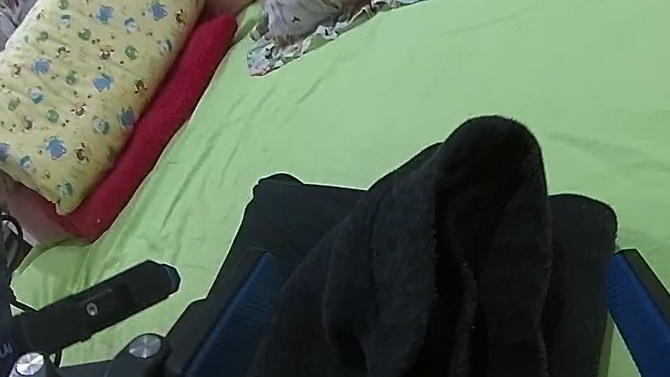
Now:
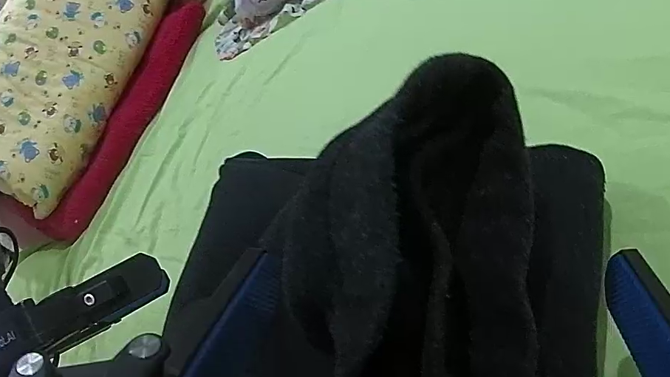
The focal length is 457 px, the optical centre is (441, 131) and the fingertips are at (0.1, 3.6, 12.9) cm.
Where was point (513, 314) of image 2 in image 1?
[527, 345]
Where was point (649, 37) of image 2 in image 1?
[667, 90]
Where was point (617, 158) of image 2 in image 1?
[630, 206]
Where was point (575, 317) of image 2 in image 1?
[581, 351]
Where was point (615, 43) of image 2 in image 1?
[635, 94]
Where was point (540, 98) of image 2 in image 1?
[561, 142]
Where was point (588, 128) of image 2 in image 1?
[604, 175]
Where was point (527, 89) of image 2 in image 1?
[550, 133]
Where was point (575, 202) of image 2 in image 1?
[588, 250]
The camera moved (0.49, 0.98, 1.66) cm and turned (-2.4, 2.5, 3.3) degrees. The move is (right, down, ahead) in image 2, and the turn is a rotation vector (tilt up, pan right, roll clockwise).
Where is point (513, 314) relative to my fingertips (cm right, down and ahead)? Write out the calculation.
Match in image 1: (527, 345)
Lens distortion: too large to triangulate
Estimated depth ≈ 10.6 cm
Right of the camera ≈ 1.8 cm
Down from the camera ≈ 4.5 cm
From the fingertips = (right, down, depth) − fingertips = (1.8, 4.5, 10.6) − (0.1, 3.6, 12.9) = (1.7, 0.9, -2.3) cm
If I closed now, would that point be between the fingertips? yes
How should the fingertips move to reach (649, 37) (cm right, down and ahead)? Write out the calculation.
Match in image 1: (667, 90)
Lens distortion: too large to triangulate
Estimated depth ≈ 22.1 cm
Right of the camera ≈ 11.1 cm
Down from the camera ≈ -5.0 cm
From the fingertips = (right, down, depth) − fingertips = (11.1, -5.0, 22.1) − (0.1, 3.6, 12.9) = (11.0, -8.6, 9.2) cm
If I closed now, would that point be between the fingertips? no
